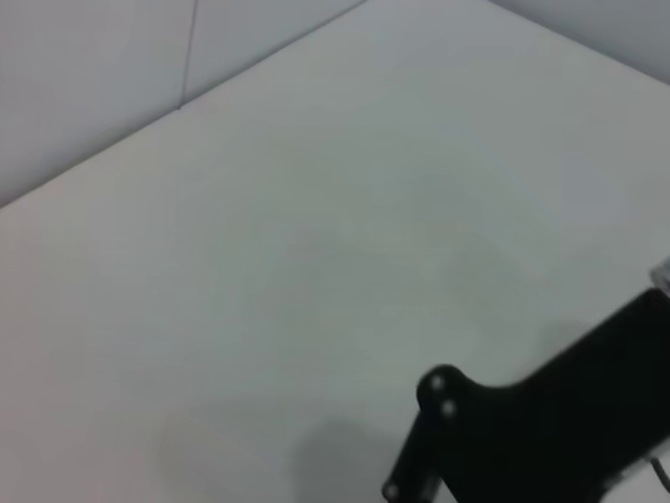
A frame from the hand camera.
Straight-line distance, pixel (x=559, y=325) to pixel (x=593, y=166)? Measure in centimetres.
approx. 19.5 cm

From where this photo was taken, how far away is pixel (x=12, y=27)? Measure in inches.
approx. 17.1 in

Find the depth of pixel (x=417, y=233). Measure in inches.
approx. 22.1 in

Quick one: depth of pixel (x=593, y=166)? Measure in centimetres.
approx. 67.7 cm

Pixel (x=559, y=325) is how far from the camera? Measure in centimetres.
approx. 52.6 cm

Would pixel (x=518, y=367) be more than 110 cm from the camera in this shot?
no

